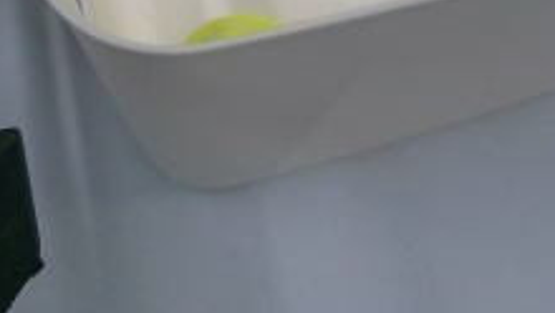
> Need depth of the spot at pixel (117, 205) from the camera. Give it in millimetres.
261mm
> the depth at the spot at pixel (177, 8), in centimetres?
29.6cm
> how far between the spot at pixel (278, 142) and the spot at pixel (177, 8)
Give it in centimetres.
12.9cm
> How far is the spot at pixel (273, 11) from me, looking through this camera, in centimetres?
29.9cm
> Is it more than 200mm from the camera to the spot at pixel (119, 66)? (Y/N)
N
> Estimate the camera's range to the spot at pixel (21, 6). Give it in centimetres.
29.6cm
